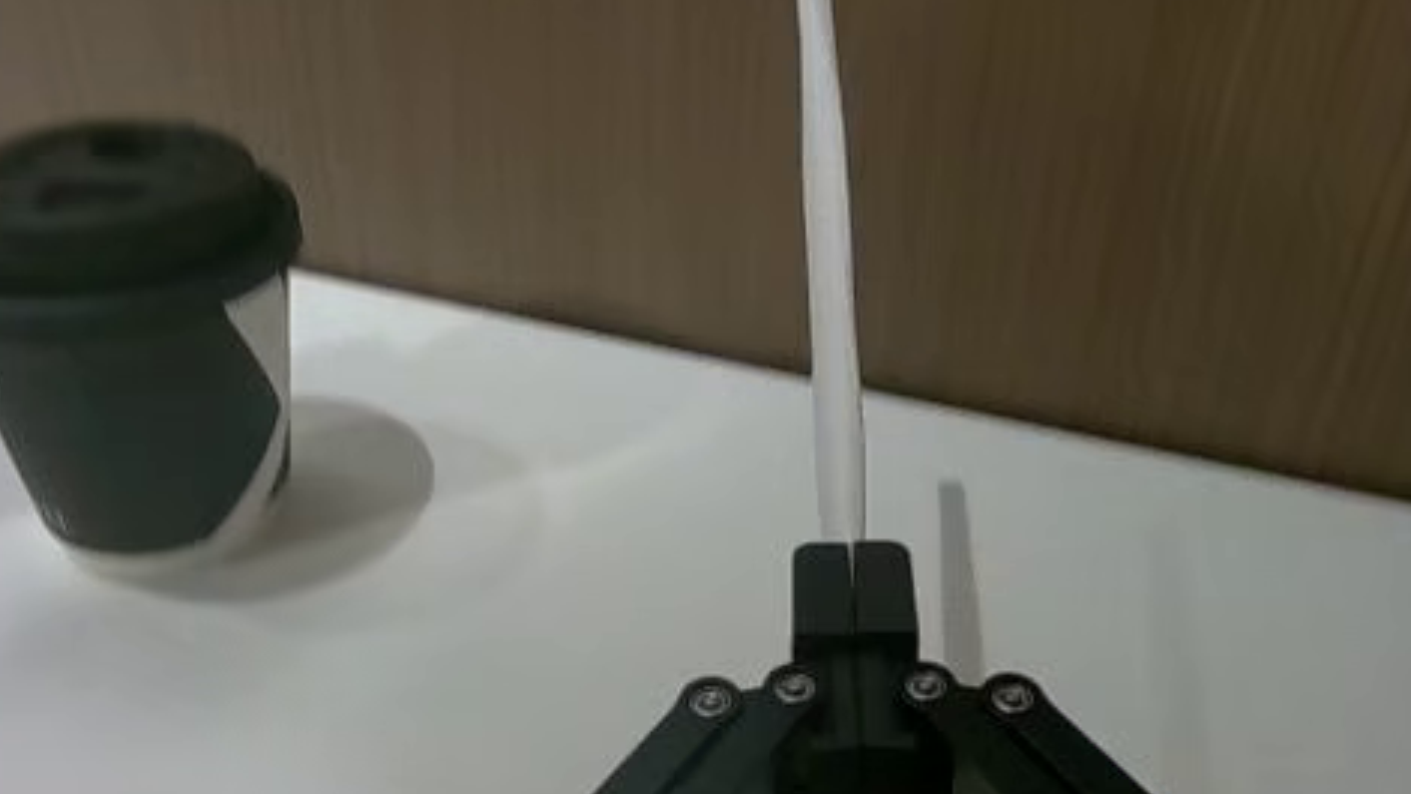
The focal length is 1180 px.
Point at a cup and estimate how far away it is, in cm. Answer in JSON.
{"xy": [100, 262], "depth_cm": 26.7}
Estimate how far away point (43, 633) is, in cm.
30.1
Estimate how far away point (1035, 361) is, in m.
0.406
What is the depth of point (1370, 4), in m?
0.323
